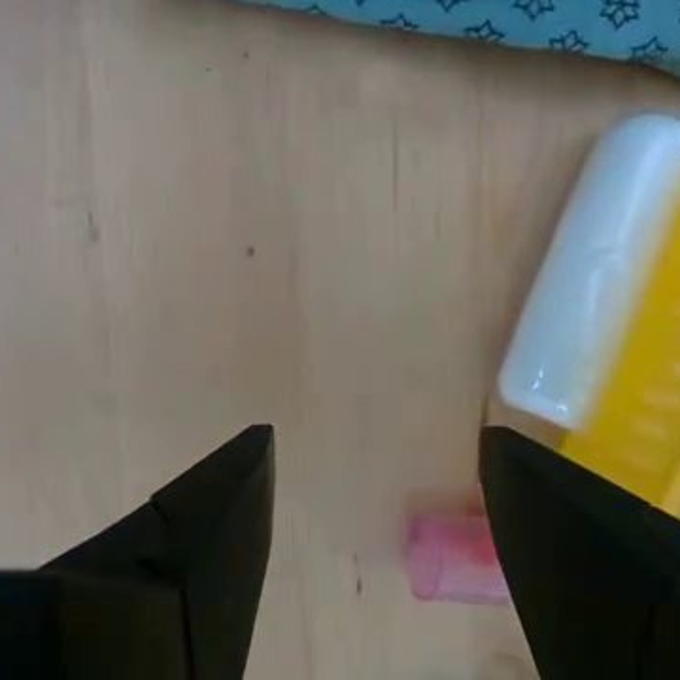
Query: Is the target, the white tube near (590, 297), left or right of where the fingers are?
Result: right
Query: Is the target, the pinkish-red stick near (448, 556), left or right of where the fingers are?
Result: right
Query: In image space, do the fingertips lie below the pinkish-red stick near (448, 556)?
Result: no
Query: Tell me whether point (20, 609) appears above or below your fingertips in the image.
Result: below
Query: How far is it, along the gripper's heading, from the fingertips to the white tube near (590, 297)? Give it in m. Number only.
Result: 0.073
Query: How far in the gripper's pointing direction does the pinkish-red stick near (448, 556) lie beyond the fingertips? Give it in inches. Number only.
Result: 2.3
